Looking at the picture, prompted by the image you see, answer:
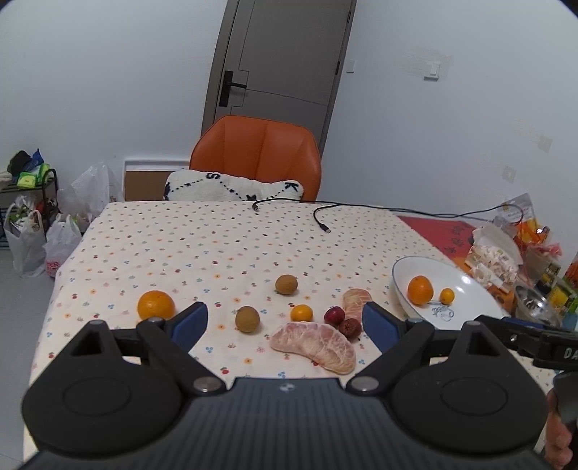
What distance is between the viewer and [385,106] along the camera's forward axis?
51.28 inches

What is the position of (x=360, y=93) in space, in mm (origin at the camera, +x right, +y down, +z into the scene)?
(464, -942, 1476)

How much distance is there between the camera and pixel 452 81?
88.1 cm

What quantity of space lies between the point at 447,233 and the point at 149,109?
1.65m

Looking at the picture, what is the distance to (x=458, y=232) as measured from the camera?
0.75 meters

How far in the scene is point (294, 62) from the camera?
149.4 cm

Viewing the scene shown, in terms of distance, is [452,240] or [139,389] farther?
[452,240]

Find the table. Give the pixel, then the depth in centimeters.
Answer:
(152,231), 39.8 centimeters

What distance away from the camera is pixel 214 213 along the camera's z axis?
1.649 ft

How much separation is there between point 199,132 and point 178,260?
1.43 m

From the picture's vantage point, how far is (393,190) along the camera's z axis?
130.5 centimetres

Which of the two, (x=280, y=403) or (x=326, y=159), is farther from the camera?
(x=326, y=159)

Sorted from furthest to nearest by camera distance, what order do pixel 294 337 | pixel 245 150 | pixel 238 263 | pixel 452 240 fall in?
pixel 245 150 → pixel 452 240 → pixel 238 263 → pixel 294 337

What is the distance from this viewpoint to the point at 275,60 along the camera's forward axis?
1446 mm

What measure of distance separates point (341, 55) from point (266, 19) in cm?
60.3

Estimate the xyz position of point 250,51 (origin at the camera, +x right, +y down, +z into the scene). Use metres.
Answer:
(-0.232, -1.184, 1.356)

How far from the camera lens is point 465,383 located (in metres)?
0.05

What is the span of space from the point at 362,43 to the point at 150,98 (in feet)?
4.59

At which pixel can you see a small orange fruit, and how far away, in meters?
[302,313], 0.288 meters
